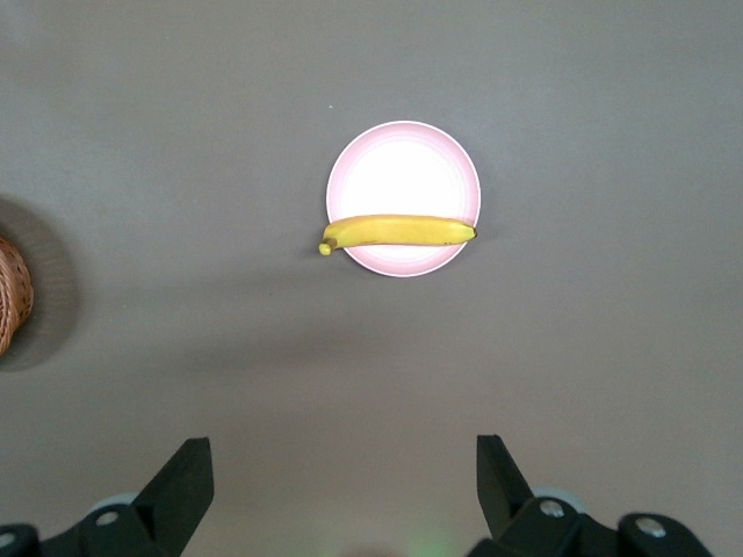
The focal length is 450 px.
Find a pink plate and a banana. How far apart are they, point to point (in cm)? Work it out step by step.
Pink plate: pixel (403, 167), depth: about 57.9 cm
Banana: pixel (367, 229), depth: about 56.8 cm
Offset across the image: about 9.3 cm
Depth offset = 57.9 - 56.8 = 1.1 cm
Distance = sqrt(offset across the image^2 + depth offset^2) = sqrt(9.3^2 + 1.1^2) = 9.4 cm
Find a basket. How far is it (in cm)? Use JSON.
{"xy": [16, 293], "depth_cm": 56.8}
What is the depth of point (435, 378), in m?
0.638
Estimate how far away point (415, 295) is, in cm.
61.8
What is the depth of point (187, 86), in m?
0.574
